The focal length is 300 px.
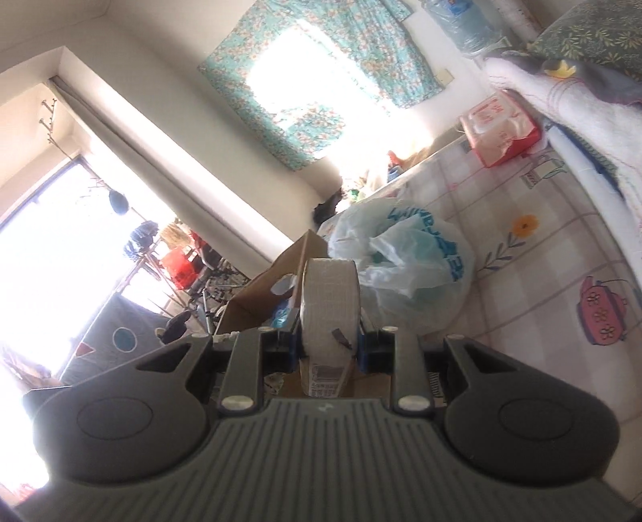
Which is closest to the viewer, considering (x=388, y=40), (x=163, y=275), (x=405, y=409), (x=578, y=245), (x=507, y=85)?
(x=405, y=409)

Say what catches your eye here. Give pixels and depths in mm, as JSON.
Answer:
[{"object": "knotted plastic bag", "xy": [413, 276], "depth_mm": 317}, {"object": "red-and-pink wipes pack", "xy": [500, 128], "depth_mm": 385}]

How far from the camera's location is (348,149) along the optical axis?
6.602 ft

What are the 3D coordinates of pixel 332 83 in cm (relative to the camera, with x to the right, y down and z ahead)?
(4.7, -101.8, 172.6)

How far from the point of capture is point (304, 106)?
1858 millimetres

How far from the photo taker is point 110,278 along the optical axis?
2.28 m

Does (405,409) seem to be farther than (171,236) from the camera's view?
No

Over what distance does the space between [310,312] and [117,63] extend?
7.513 feet

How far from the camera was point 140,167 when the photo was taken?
1621 millimetres

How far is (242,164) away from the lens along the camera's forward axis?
189.2 cm

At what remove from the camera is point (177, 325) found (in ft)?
6.72

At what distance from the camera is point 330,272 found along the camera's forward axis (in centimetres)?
12.2

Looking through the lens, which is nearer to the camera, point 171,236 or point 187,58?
point 187,58

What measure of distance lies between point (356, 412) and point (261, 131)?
2195 mm

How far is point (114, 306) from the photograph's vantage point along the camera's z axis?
2103 mm

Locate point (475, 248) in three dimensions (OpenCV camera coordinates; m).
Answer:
(0.201, 0.006, 0.367)

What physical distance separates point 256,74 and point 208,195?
87.9 centimetres

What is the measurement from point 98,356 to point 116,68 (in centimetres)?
218.6
